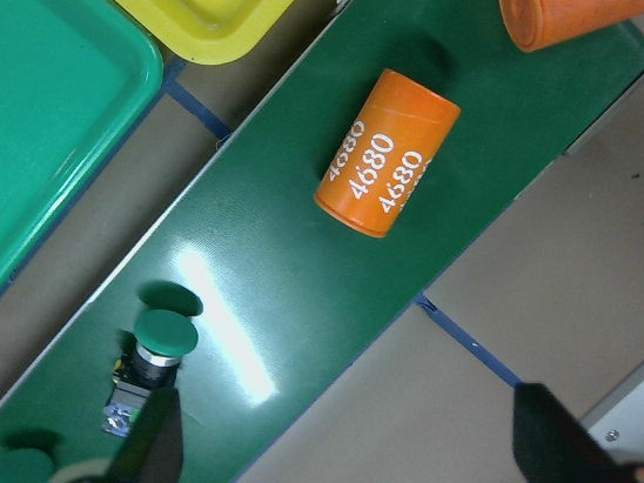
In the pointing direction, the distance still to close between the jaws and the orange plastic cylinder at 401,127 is thirteen centimetres.
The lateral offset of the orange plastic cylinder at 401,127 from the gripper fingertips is four centimetres to the right.
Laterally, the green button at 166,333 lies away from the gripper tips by nine centimetres to the left.
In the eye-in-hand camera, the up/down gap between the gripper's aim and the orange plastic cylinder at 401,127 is eight centimetres up.
